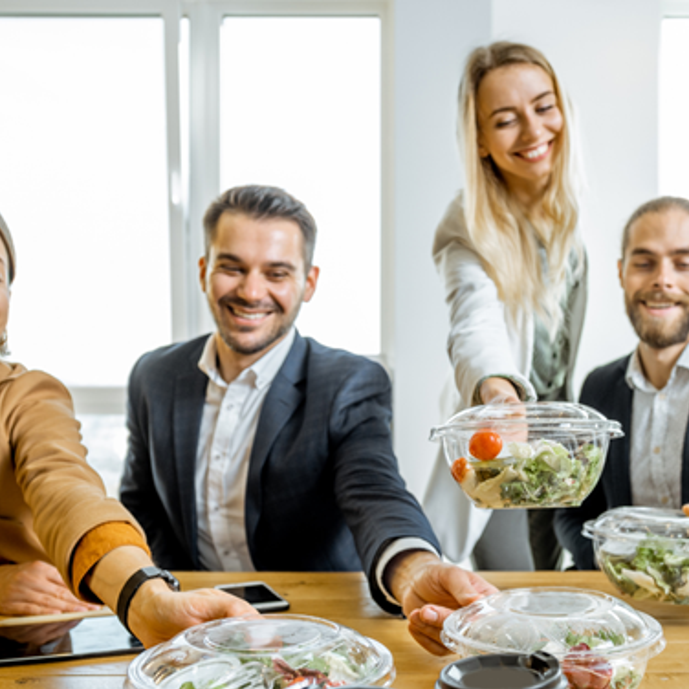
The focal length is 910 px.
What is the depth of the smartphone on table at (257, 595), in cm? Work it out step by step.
Edge pixels: (215, 588), (289, 607)
Physical size ≈ 12.3 cm
Apparent size = √((289 - 215)² + (607 - 588)²) = 76 px
Distance = focal length · physical size / apparent size = 910 · 12.3 / 76 = 147.3 cm
